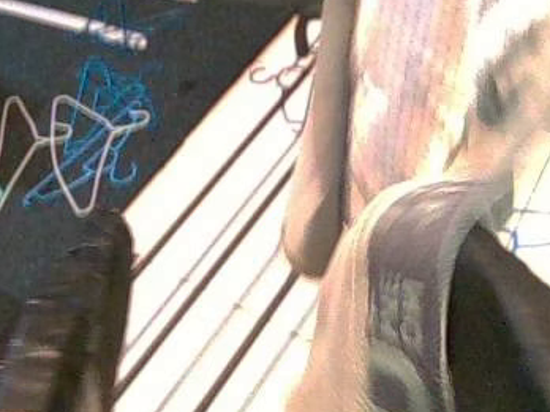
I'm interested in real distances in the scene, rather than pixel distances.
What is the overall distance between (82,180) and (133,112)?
0.20 metres

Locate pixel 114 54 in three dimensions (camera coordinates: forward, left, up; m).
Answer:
(1.478, 0.376, 0.356)

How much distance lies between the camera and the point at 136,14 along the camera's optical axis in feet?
5.15

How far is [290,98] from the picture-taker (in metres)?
1.27

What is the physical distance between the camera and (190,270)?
105.0 centimetres

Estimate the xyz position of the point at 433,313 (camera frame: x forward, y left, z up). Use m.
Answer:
(0.087, -0.020, -0.014)

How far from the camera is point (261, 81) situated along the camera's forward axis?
133.3cm

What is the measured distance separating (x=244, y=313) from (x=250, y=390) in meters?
0.12

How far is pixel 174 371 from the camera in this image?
36.90 inches

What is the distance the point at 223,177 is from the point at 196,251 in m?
0.17

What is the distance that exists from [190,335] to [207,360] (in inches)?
2.00

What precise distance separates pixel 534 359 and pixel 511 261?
0.01 m

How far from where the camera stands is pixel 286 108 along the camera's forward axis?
1259mm

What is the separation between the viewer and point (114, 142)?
1276 mm

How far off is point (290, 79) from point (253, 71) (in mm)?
87

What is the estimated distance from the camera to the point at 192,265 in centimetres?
105.7

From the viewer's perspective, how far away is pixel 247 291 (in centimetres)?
100.5

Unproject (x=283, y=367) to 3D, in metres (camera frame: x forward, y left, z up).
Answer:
(0.922, -0.011, -0.226)
